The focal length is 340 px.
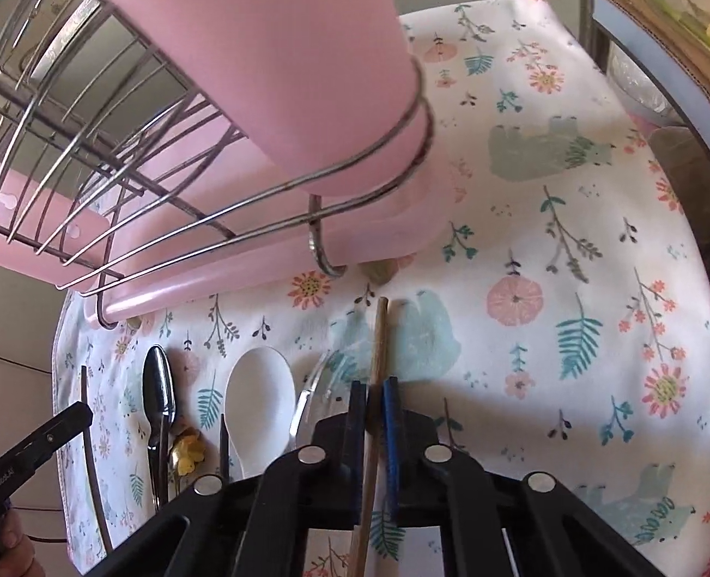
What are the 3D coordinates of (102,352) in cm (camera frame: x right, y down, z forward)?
(-21.6, 5.1, 22.3)

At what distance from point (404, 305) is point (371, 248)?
33 millimetres

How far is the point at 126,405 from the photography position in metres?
0.19

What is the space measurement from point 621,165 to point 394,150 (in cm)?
11.1

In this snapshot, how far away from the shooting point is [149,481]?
0.17 meters

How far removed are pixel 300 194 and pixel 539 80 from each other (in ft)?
0.48

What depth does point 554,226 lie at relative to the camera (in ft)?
0.40

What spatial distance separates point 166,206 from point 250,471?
155 millimetres

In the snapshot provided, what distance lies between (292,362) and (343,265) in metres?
0.05

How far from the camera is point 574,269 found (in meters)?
0.11

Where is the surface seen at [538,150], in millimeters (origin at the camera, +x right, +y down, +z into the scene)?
(86, -67, 134)

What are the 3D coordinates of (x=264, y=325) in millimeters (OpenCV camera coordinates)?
(-44, 18, 160)

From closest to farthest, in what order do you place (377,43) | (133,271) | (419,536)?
(377,43), (419,536), (133,271)

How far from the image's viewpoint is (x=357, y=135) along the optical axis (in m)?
0.09

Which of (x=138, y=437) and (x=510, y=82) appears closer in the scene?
(x=510, y=82)

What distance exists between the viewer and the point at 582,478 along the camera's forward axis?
0.09m

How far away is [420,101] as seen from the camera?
0.09 meters

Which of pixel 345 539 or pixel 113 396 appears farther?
pixel 113 396

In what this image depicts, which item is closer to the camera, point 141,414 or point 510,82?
point 510,82

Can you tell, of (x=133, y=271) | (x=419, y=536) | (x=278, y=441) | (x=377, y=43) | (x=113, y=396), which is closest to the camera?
(x=377, y=43)

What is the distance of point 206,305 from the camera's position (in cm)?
17.9

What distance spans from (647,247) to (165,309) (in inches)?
10.39

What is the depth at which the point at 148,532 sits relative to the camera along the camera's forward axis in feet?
0.15
